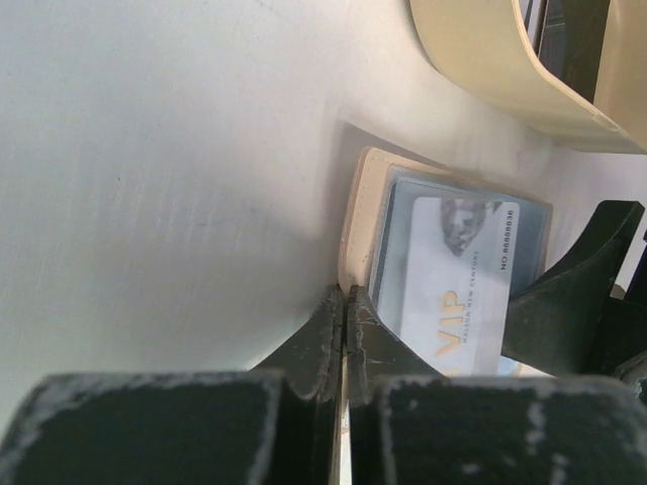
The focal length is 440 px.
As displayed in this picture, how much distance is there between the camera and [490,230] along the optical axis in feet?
0.52

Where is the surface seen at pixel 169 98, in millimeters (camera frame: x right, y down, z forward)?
(-36, -34, 103)

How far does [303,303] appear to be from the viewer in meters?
0.14

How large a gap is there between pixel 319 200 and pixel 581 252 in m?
0.14

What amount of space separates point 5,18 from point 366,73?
0.299 ft

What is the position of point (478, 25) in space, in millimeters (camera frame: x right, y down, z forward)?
(46, -65, 126)

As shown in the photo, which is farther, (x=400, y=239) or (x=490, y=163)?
(x=490, y=163)

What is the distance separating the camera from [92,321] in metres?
0.10

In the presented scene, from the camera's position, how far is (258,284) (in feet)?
0.42

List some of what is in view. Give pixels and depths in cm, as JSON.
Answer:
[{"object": "tan fold-over card holder", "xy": [361, 227], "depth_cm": 13.7}, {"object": "pale VIP card", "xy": [460, 273], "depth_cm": 15.4}]

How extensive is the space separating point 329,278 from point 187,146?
61 millimetres

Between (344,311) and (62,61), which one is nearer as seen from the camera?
(62,61)

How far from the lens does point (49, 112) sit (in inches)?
3.55

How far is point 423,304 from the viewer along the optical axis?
0.15 m

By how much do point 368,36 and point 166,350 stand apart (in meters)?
0.11

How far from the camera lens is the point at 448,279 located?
0.499 ft

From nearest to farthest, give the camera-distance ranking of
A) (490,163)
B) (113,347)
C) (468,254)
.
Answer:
(113,347)
(468,254)
(490,163)

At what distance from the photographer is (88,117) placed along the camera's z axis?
0.09 meters
